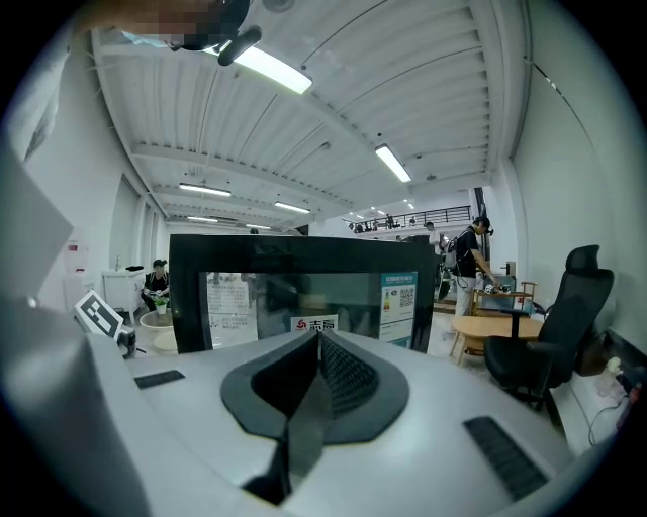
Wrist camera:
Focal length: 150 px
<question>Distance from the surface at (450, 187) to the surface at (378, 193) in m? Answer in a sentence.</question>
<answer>The direct distance between the surface at (378, 193) and the surface at (450, 187) works out to 1.8 m.</answer>
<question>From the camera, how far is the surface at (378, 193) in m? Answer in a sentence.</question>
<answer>From the lens, the surface at (378, 193) is about 3.9 m away.</answer>
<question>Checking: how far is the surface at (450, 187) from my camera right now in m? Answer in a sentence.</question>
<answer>The surface at (450, 187) sits 2.7 m from the camera.</answer>
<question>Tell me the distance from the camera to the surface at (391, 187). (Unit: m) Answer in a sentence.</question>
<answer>The surface at (391, 187) sits 3.5 m from the camera.</answer>
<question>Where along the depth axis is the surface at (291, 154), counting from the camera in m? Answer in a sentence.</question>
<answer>The photo places the surface at (291, 154) at a depth of 2.4 m.</answer>
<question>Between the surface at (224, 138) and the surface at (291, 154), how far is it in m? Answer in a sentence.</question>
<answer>The Euclidean distance from the surface at (291, 154) to the surface at (224, 138) measures 1.2 m.</answer>
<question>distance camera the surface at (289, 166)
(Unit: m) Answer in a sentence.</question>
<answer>From the lens, the surface at (289, 166) is about 2.8 m away.</answer>
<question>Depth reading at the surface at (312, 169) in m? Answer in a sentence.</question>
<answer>The camera is separated from the surface at (312, 169) by 2.9 m.</answer>
